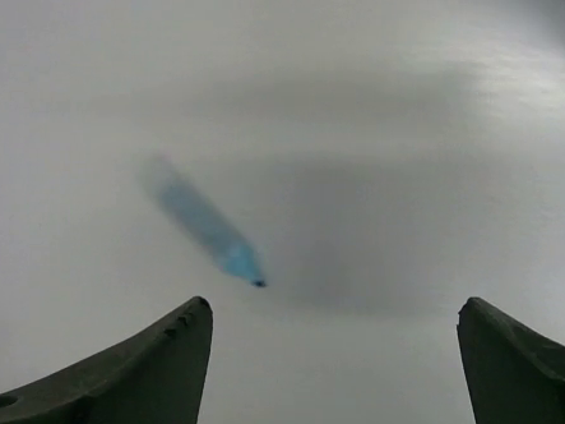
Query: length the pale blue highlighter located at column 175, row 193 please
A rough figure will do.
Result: Roughly 10 centimetres at its longest.
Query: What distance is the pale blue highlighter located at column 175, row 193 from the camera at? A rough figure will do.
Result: I'd say 31 centimetres.
